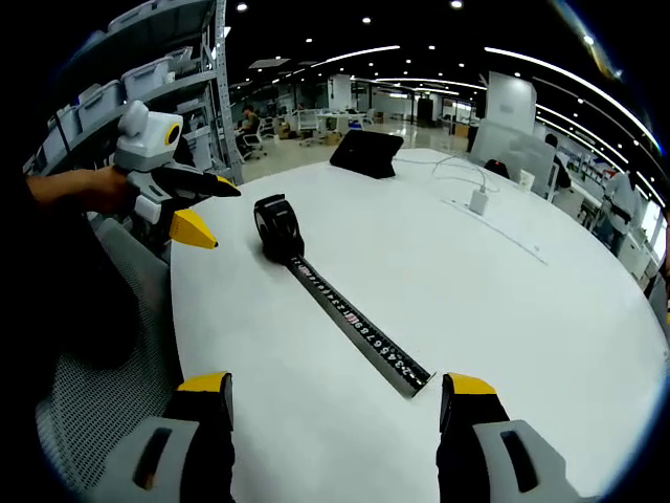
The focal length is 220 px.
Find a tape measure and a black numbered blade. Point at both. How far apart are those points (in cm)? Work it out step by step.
Tape measure: at (273, 212), depth ≈ 27.9 cm
Black numbered blade: at (394, 364), depth ≈ 18.8 cm
Difference in the image plane ≈ 21.3 cm
Depth difference = 27.9 - 18.8 = 9.1 cm
Distance = sqrt(difference in the image plane^2 + depth difference^2) = sqrt(21.3^2 + 9.1^2) = 23.2 cm
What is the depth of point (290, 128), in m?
4.26
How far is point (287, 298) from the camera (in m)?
0.27
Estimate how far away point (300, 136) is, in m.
4.27
